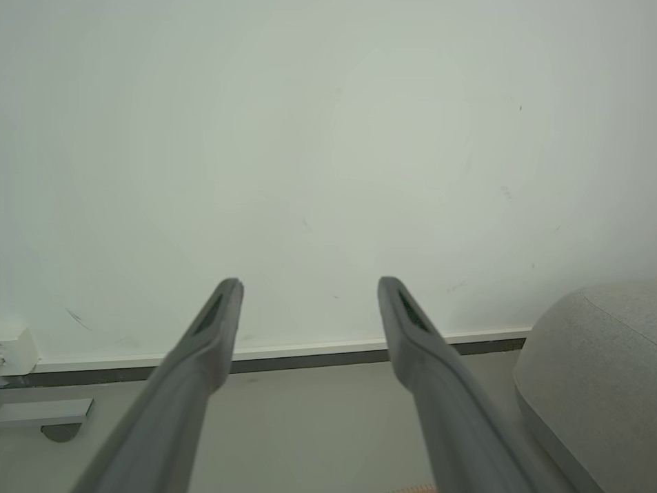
From this vantage point, how far off is the point at (132,114)?
Answer:
Approximately 21 inches.
Which is nearer to us in this shot, the point at (292,254) or the point at (137,50)?
Answer:
The point at (137,50).
Is the point at (32,442) farther from the camera than the point at (33,36)? Reply YES or NO.
Answer:
YES.
Estimate depth: the point at (274,163).
Answer:
Approximately 24 inches.
How far back from the lens is the point at (238,131)?
Answer:
Approximately 23 inches.
I'd like to know the distance between the point at (274,163) and the point at (132,114).
Answer:
Approximately 10 inches.
